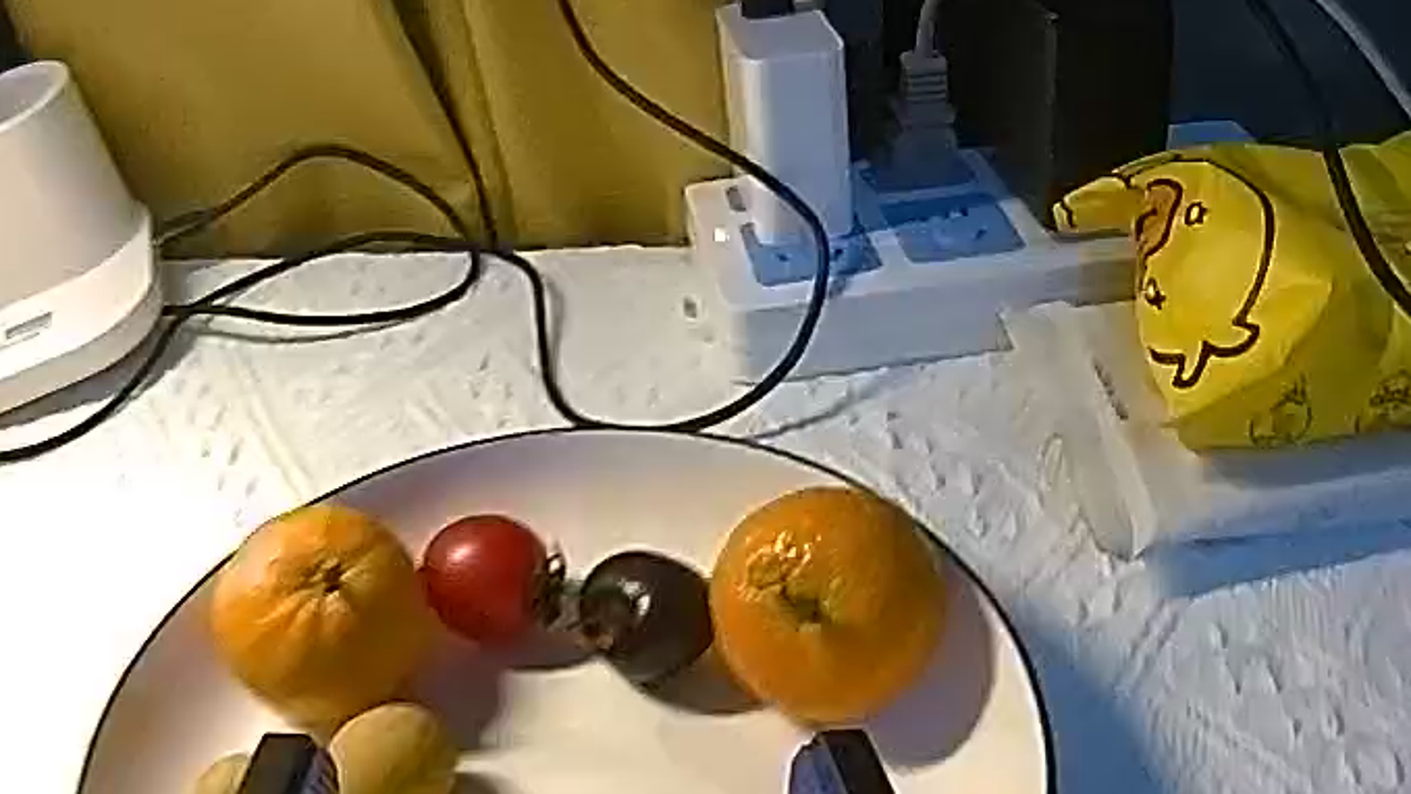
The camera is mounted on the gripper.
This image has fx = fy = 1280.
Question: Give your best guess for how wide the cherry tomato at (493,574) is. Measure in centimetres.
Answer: ~2.7 centimetres

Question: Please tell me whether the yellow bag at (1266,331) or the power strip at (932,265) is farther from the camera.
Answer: The power strip

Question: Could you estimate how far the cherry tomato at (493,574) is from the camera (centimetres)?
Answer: ~26.1 centimetres

